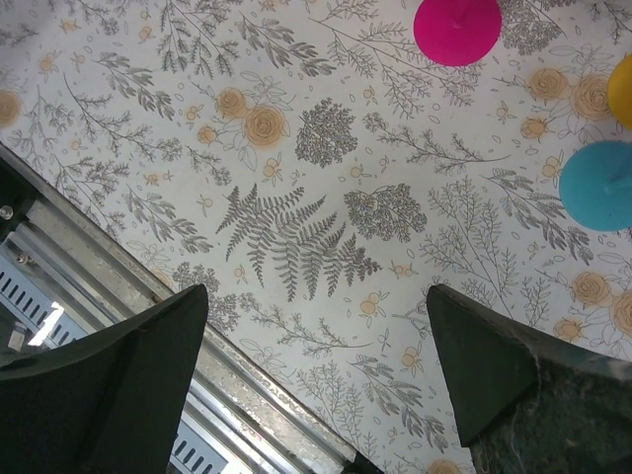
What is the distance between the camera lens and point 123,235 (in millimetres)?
386

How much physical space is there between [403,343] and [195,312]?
249 millimetres

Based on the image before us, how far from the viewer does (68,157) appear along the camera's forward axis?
1.302ft

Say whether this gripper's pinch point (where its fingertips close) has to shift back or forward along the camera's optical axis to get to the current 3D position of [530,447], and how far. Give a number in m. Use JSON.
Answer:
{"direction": "back", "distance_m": 0.072}

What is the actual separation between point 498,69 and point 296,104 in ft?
0.591

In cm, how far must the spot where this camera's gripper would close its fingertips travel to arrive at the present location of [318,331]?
21.4

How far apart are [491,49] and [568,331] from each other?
0.822 feet

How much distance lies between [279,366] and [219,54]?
304 mm

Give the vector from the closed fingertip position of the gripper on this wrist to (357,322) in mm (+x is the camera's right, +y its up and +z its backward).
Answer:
(35, -54, -199)

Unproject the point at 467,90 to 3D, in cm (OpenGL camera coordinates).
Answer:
(13.0, 13.3, -33.7)

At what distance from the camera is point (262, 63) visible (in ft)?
1.202

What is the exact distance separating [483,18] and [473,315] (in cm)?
33.0

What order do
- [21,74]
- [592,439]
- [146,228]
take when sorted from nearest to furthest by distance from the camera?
[592,439] → [146,228] → [21,74]

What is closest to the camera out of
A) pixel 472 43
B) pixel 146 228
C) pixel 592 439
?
pixel 592 439

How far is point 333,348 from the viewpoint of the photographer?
0.352 metres

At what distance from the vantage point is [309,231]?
1.170 feet

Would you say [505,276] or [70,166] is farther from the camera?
[70,166]

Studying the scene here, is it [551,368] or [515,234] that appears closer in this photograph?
[551,368]

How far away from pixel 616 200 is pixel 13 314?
58.6 centimetres

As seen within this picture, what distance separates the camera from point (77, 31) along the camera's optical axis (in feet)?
1.306

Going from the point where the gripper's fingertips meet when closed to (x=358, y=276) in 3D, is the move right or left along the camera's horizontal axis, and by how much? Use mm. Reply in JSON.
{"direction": "right", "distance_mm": 36}

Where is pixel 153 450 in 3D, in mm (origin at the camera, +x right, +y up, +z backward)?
(-44, -55, -101)

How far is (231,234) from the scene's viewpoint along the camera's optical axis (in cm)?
36.8

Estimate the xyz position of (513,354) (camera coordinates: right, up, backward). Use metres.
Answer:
(0.042, -0.025, -0.084)

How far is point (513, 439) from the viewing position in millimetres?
84

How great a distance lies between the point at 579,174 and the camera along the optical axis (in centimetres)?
32.1

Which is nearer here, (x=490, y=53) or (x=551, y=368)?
(x=551, y=368)
